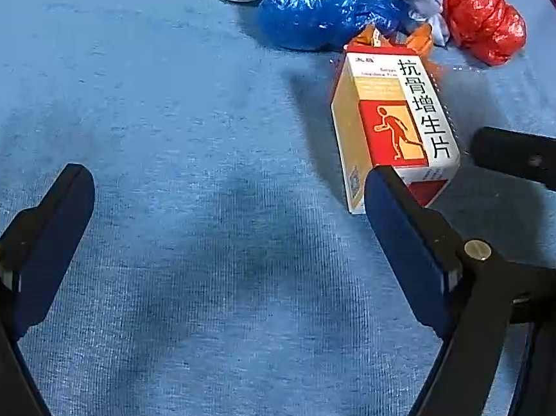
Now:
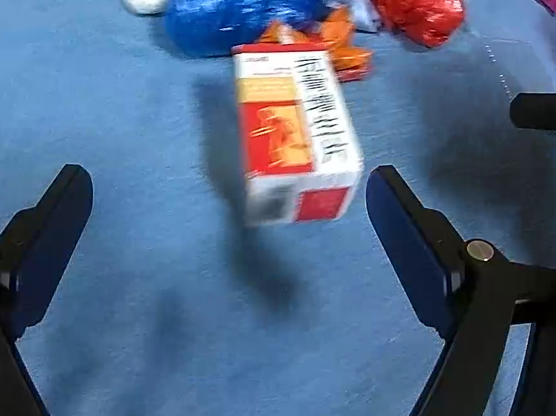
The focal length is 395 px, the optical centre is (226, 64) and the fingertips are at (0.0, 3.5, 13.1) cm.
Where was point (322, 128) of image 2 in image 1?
[428, 127]
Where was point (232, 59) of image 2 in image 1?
[322, 56]
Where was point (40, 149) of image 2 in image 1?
[123, 127]
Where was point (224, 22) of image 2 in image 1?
[320, 19]
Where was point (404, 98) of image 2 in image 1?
[470, 109]
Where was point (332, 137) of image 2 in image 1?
[436, 136]
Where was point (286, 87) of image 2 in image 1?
[393, 88]
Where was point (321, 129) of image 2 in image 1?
[427, 128]
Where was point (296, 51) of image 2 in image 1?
[397, 55]
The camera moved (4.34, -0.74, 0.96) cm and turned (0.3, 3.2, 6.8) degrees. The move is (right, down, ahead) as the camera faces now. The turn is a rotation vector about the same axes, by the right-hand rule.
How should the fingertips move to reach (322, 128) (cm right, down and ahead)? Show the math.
Same point in image 1: (428, 127)
Lens distortion: too large to triangulate
Estimated depth ≈ 16.4 cm
Right of the camera ≈ 4.1 cm
Down from the camera ≈ 2.8 cm
Offset = (right, down, depth) - fingertips = (4.1, 2.8, 16.4) - (0.0, 3.5, 13.1) = (4.1, -0.7, 3.3) cm
Between the fingers? no
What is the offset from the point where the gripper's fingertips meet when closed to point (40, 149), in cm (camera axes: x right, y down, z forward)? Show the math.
Same point in image 1: (123, 127)
Lens distortion: too large to triangulate
Estimated depth ≈ 20.6 cm
Right of the camera ≈ -10.7 cm
Down from the camera ≈ 4.9 cm
Offset = (right, down, depth) - fingertips = (-10.7, 4.9, 20.6) - (0.0, 3.5, 13.1) = (-10.7, 1.4, 7.5) cm
Between the fingers? no
